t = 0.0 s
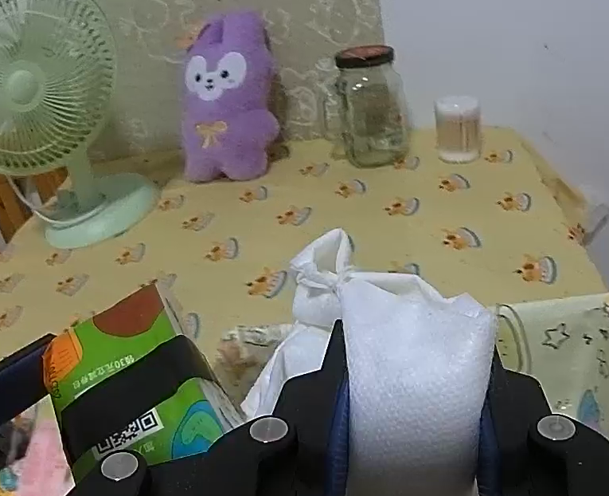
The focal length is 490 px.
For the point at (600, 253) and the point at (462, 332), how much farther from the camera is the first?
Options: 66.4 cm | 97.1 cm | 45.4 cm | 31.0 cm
66.4 cm
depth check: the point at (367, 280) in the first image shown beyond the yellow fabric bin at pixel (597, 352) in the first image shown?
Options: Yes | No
No
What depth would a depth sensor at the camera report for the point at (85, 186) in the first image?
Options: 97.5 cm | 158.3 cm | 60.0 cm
60.0 cm
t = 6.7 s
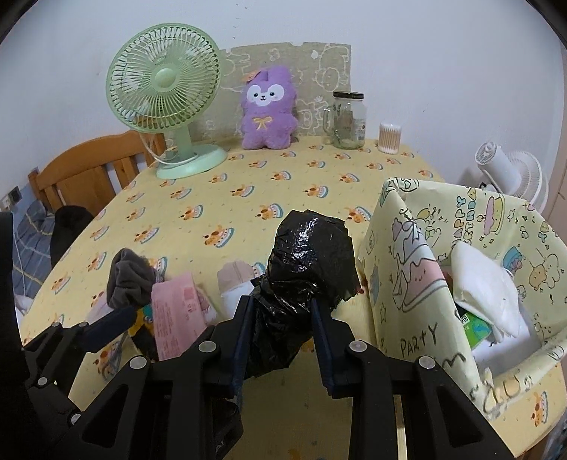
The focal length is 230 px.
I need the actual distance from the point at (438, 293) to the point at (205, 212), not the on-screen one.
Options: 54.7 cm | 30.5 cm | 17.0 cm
30.5 cm
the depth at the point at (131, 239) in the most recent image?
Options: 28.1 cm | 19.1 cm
28.1 cm
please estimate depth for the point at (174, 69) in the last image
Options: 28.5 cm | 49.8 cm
28.5 cm
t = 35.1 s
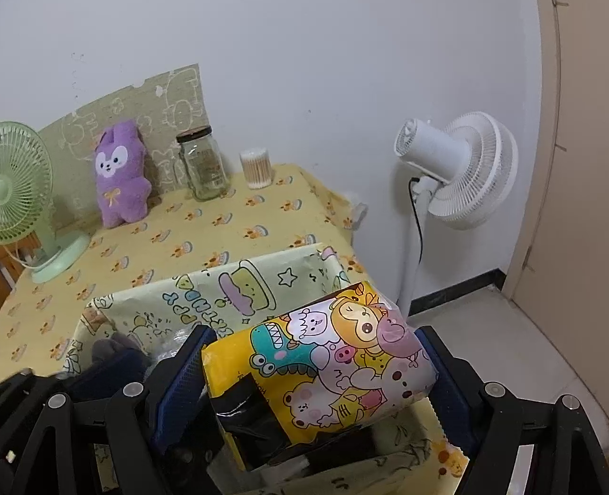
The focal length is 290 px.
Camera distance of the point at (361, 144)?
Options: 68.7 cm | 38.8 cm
68.7 cm
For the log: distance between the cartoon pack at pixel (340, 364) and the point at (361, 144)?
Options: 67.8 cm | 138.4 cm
67.8 cm
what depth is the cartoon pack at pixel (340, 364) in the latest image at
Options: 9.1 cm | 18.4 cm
9.1 cm
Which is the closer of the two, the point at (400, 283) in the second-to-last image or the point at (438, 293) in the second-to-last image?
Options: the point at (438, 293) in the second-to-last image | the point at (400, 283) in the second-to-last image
the point at (438, 293) in the second-to-last image
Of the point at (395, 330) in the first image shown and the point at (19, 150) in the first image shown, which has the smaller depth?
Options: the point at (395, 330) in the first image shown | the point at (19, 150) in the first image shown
the point at (395, 330) in the first image shown
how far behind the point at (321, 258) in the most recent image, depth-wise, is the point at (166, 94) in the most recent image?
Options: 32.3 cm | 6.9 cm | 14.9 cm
32.3 cm
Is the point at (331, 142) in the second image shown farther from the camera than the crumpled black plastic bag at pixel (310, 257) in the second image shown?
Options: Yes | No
Yes
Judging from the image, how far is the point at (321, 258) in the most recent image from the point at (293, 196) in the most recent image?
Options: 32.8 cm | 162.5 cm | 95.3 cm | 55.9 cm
32.8 cm
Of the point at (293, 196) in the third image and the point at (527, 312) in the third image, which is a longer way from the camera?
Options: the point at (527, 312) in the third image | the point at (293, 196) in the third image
the point at (527, 312) in the third image
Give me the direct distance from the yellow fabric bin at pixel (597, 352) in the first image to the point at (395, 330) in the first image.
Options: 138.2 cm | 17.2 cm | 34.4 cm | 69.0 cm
17.2 cm
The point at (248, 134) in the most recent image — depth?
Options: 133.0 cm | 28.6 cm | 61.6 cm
61.6 cm
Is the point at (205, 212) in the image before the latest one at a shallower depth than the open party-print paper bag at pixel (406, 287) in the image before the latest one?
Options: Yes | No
No
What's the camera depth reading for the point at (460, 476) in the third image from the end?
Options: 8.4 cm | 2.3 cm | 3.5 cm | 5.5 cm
8.4 cm
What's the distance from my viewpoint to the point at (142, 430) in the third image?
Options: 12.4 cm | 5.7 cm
5.7 cm
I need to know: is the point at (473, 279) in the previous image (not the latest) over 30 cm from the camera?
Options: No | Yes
No
